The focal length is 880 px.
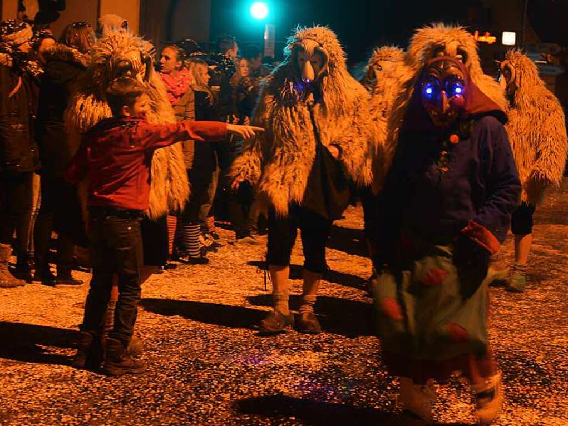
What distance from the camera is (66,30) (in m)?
6.91

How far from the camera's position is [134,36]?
19.3 feet

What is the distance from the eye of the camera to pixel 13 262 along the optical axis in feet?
26.8

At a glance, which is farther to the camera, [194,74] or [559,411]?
[194,74]

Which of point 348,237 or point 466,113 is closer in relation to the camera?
point 466,113

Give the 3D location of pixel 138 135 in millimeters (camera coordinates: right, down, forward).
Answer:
(-827, -442, 5008)

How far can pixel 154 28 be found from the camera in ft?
45.4

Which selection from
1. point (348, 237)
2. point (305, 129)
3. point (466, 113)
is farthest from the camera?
point (348, 237)

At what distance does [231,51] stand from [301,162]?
560 cm

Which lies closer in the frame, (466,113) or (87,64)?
(466,113)

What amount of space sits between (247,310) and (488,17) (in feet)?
69.5

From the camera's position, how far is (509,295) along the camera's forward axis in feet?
25.7

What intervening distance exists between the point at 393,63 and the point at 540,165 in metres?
1.85

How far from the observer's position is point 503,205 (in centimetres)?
416

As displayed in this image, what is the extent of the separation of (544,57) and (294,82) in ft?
66.8

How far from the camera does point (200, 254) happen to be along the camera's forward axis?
875cm

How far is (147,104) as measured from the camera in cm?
557

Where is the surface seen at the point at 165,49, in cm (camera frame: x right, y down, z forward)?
(-105, -145, 781)

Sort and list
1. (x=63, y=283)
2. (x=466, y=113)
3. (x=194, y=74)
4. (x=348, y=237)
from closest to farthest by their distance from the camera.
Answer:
(x=466, y=113) → (x=63, y=283) → (x=194, y=74) → (x=348, y=237)

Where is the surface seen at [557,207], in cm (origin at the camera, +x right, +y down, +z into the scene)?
(437, -9, 1406)

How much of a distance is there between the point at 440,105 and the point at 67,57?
3.57 m

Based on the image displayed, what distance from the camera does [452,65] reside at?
4.32 metres

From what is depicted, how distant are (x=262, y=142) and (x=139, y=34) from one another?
7.19 m
